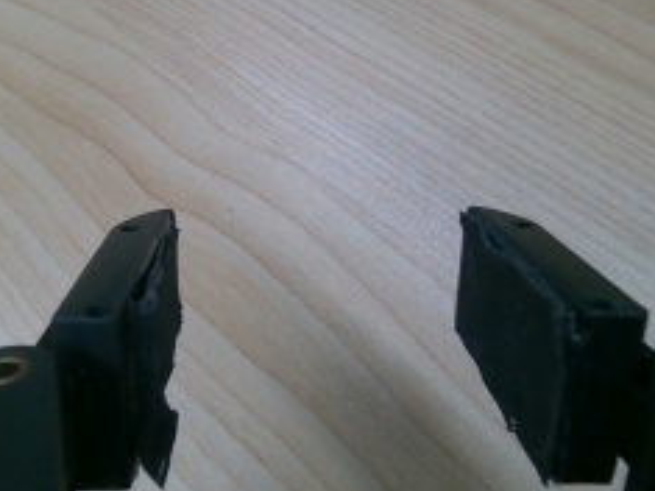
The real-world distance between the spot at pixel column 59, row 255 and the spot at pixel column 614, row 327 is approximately 13.6 cm.
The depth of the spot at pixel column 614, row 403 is 7.5 cm.
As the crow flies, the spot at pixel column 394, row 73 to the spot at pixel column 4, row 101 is 12.3 cm.
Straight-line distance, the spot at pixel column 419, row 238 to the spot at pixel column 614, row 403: 8.0 cm.
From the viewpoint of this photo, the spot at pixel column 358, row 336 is 14.2 cm away.
